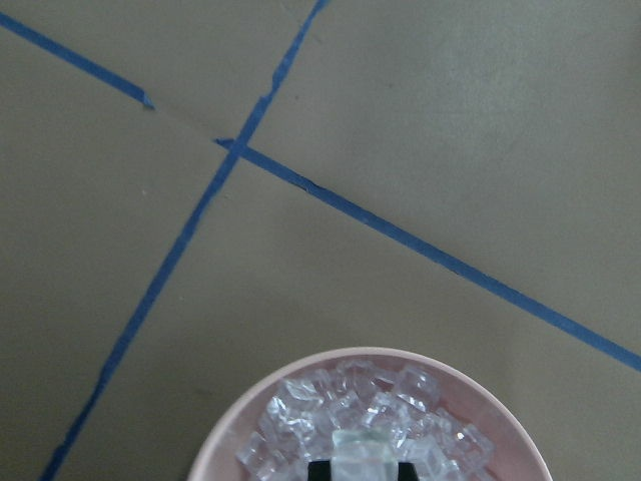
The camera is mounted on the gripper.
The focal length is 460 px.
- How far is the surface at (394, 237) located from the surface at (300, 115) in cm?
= 12.2
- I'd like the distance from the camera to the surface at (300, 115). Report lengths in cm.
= 36.9
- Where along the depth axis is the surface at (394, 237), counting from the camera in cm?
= 35.7
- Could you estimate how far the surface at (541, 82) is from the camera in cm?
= 37.1
